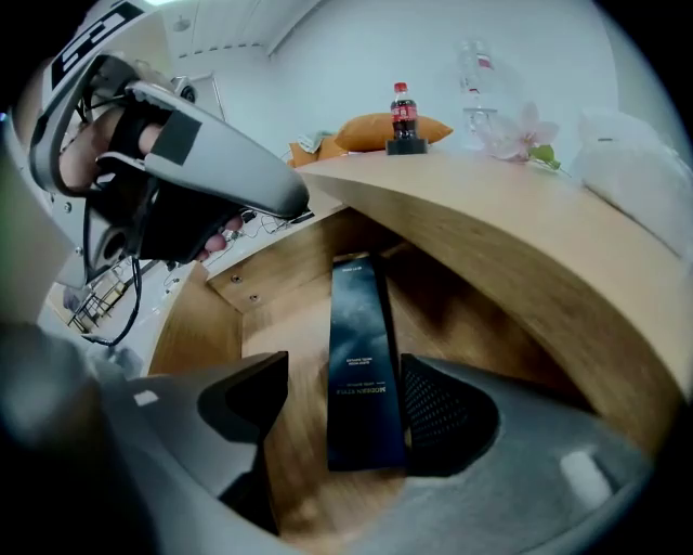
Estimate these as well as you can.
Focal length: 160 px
(1) Do you think the surface at (370,267) or the surface at (299,385) is closer to the camera?
Solution: The surface at (299,385) is in front.
(2) What is the distance between the camera and the surface at (352,223)? Roughly is fine.
Solution: Roughly 168 mm.
(3) Quick one: the surface at (316,181) nearer the lens than the surface at (272,263)? Answer yes or no.
Solution: yes
(4) The surface at (199,297) to the surface at (299,385), how far? Roughly is fine.
Solution: Looks like 118 mm.
(5) between the surface at (199,297) and the surface at (293,180) which is further from camera
Solution: The surface at (199,297).
